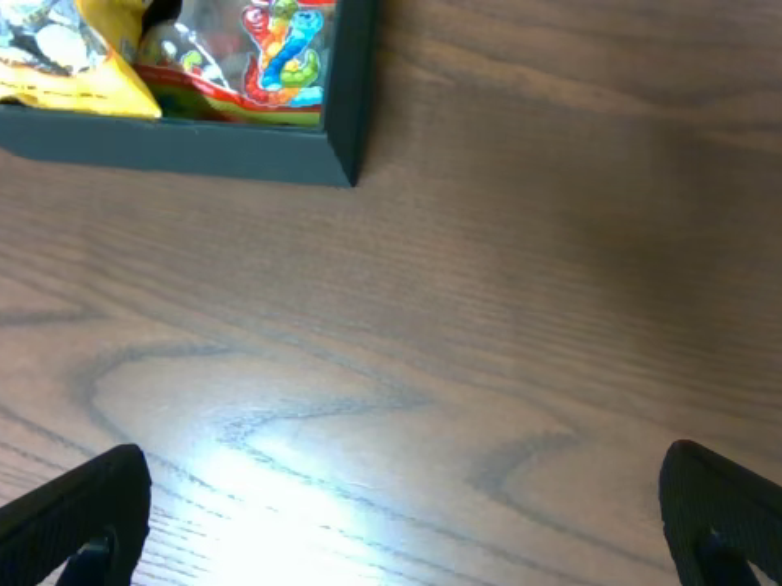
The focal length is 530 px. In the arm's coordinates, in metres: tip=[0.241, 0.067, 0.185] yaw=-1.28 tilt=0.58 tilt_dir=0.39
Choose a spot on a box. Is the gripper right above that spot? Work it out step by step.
Box: at (274, 153)
Where the gripper would land: (420, 409)
Error right in the picture ≈ -0.069 m
Error up in the picture ≈ 0.124 m
Picture right, in the arm's axes = (cos(yaw), sin(yaw)) = (cos(-1.28), sin(-1.28)) = (0.287, -0.958)
Picture up, in the arm's axes = (-sin(yaw), cos(yaw)) = (0.958, 0.287)
Move = error right × picture right + error up × picture up = -0.069 × (0.287, -0.958) + 0.124 × (0.958, 0.287) = (0.099, 0.102) m
Target = tip + move = (0.241, 0.067) + (0.099, 0.102) = (0.340, 0.169) m
Distance to move = √(0.099² + 0.102²) = 0.142 m
Lined up (within 0.02 m)? 0.142 ≥ 0.02, so no
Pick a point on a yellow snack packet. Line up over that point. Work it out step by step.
Yellow snack packet: at (35, 51)
Where the gripper would land: (420, 409)
Error right in the picture ≈ -0.175 m
Error up in the picture ≈ 0.164 m
Picture right, in the arm's axes = (cos(yaw), sin(yaw)) = (cos(-1.28), sin(-1.28)) = (0.287, -0.958)
Picture up, in the arm's axes = (-sin(yaw), cos(yaw)) = (0.958, 0.287)
Move = error right × picture right + error up × picture up = -0.175 × (0.287, -0.958) + 0.164 × (0.958, 0.287) = (0.107, 0.215) m
Target = tip + move = (0.241, 0.067) + (0.107, 0.215) = (0.348, 0.282) m
Distance to move = √(0.107² + 0.215²) = 0.240 m
Already lined up (within 0.02 m)? 0.240 ≥ 0.02, so no
